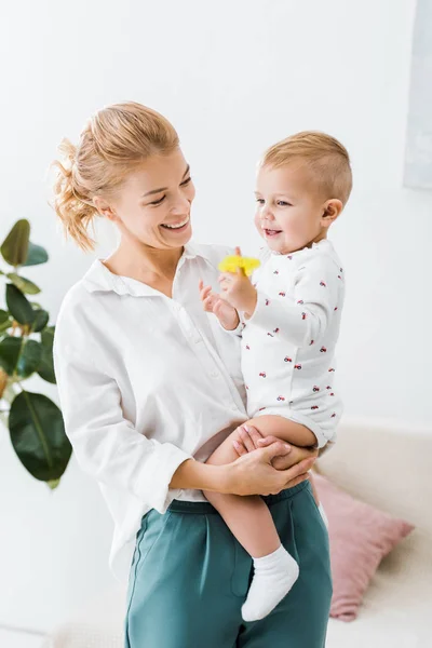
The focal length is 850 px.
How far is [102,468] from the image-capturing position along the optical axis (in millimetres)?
1419

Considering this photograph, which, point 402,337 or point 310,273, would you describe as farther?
point 402,337

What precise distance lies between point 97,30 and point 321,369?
1.80m

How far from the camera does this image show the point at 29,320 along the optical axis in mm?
2508

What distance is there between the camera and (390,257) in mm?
2688

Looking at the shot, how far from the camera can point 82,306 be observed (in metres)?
1.45

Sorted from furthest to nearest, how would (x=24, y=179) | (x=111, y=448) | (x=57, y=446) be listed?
(x=24, y=179) > (x=57, y=446) > (x=111, y=448)

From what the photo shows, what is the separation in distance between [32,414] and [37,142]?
1.03 metres

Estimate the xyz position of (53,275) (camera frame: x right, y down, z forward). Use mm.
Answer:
(-585, -173, 3055)

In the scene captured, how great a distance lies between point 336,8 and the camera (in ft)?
8.47

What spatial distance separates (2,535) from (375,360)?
5.09ft

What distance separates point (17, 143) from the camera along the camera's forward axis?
3000 mm

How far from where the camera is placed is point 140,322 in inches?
57.4

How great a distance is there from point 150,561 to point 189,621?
0.39 ft

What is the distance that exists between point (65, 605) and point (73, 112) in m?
1.81

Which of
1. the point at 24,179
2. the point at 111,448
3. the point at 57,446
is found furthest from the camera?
the point at 24,179

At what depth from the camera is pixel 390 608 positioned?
240 centimetres

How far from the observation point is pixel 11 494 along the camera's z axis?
10.5 ft

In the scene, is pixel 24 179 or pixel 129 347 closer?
pixel 129 347

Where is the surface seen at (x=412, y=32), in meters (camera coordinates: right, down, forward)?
(0.58, -0.87, 2.53)

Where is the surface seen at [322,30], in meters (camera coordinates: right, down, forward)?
(0.33, -0.90, 2.61)

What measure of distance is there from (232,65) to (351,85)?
1.28 feet

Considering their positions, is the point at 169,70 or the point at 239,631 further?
the point at 169,70
